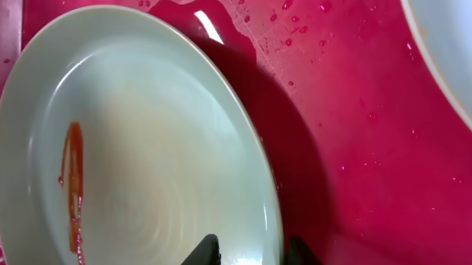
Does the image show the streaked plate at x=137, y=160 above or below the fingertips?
Above

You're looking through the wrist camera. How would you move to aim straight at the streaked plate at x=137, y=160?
Left: 5.6 cm, then up: 0.2 cm

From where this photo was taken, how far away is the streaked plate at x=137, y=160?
14.5 cm

